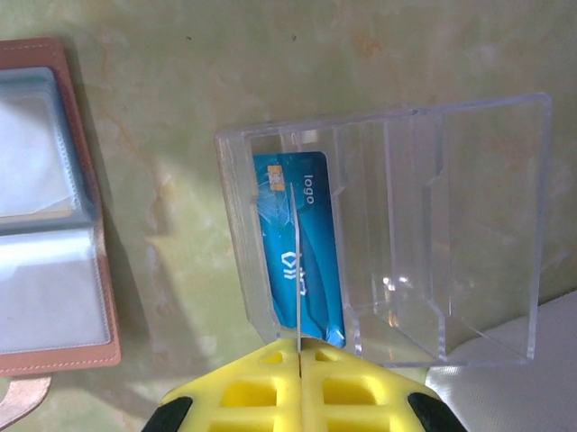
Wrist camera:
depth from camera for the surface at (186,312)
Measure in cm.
~19.4cm.
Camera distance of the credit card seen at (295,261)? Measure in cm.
~15.4cm.
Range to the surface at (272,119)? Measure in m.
~0.168m.
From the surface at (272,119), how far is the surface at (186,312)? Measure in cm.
~11.4cm.
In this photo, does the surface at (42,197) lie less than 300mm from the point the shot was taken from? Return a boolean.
True
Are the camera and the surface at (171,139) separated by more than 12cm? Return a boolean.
True
